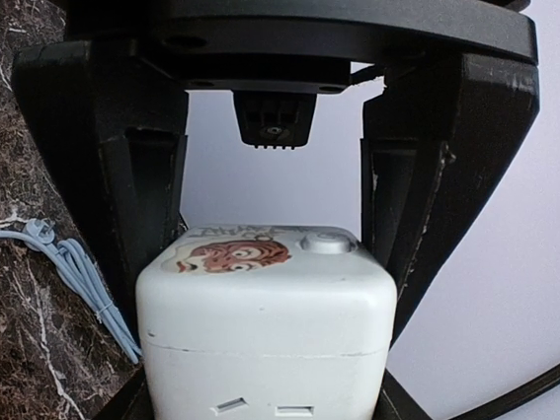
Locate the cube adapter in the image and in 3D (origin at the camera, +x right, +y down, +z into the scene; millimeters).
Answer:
(267, 333), at (-2, 24, 62)

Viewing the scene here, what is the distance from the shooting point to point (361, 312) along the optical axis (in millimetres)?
62

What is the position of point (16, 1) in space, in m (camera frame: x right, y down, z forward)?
(-0.473, -0.380, 0.398)

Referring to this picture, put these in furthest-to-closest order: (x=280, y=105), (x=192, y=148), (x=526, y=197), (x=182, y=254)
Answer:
(x=192, y=148), (x=526, y=197), (x=280, y=105), (x=182, y=254)

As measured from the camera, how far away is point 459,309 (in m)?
0.542

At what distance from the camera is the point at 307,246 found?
7.9 cm

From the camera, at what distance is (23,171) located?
1.078 feet

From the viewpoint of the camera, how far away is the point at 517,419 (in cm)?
47.2

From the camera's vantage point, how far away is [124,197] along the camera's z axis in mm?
63

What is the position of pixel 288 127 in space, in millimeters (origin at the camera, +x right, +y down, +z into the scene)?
(5, -41, 164)

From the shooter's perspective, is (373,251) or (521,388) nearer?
(373,251)

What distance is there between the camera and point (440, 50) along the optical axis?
0.160 feet

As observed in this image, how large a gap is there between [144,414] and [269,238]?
0.057 meters

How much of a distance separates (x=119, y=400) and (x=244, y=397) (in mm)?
31

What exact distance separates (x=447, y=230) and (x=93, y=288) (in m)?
0.356

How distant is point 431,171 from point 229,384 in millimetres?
58

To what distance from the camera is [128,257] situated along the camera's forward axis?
0.067 metres

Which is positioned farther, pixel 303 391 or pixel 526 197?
pixel 526 197
